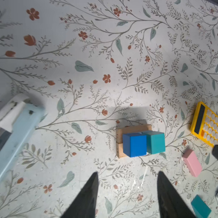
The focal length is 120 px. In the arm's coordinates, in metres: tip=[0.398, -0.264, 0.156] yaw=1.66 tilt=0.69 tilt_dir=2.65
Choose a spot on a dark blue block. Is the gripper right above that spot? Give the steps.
Dark blue block: pixel (134, 144)
Spot straight below the gripper: (93, 146)
Error right in the picture ~ 0.051 m
Error up in the picture ~ 0.008 m
Picture right, in the arm's axes = (cos(yaw), sin(yaw)) = (cos(1.66), sin(1.66)) = (-0.089, 0.996)
Picture up, in the arm's axes = (-sin(yaw), cos(yaw)) = (-0.996, -0.089)
Move = error right * picture right + error up * picture up = 0.051 * (-0.089, 0.996) + 0.008 * (-0.996, -0.089) = (-0.013, 0.050) m
Goal = tip + move = (0.398, -0.264) + (-0.013, 0.050) = (0.385, -0.214) m
Length of the move = sqrt((-0.013)**2 + 0.050**2) = 0.052 m
Lined up (within 0.02 m)? 0.052 >= 0.02, so no
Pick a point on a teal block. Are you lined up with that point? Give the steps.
Teal block: pixel (155, 142)
Spot straight below the gripper: (93, 146)
Error right in the picture ~ 0.090 m
Error up in the picture ~ 0.009 m
Picture right, in the arm's axes = (cos(yaw), sin(yaw)) = (cos(1.66), sin(1.66)) = (-0.089, 0.996)
Picture up, in the arm's axes = (-sin(yaw), cos(yaw)) = (-0.996, -0.089)
Move = error right * picture right + error up * picture up = 0.090 * (-0.089, 0.996) + 0.009 * (-0.996, -0.089) = (-0.017, 0.089) m
Goal = tip + move = (0.398, -0.264) + (-0.017, 0.089) = (0.381, -0.175) m
Length of the move = sqrt((-0.017)**2 + 0.089**2) = 0.091 m
Lined up (within 0.02 m)? 0.091 >= 0.02, so no
